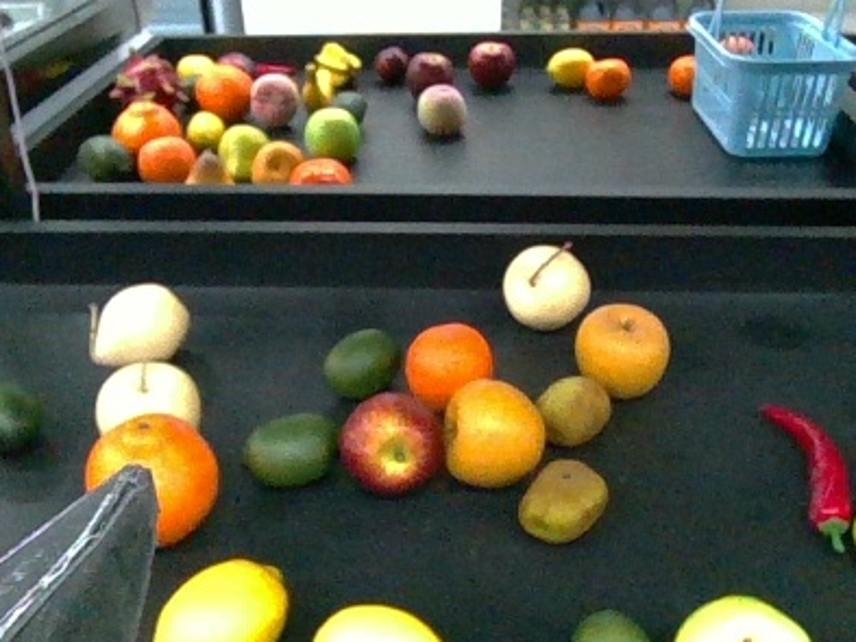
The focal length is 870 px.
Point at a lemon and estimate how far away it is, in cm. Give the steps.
Position in the image: (221, 623)
Opposite edges: (167, 604), (274, 640)
Size in the image = √((274 - 167)² + (640 - 604)²) = 113 px
Physical size ≈ 7.1 cm
Depth = focal length · physical size / size in the image = 870 · 7.1 / 113 = 54.7 cm
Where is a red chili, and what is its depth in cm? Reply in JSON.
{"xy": [830, 492], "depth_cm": 66.1}
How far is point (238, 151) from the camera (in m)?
1.302
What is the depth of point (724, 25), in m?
1.594
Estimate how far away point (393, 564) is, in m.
0.637
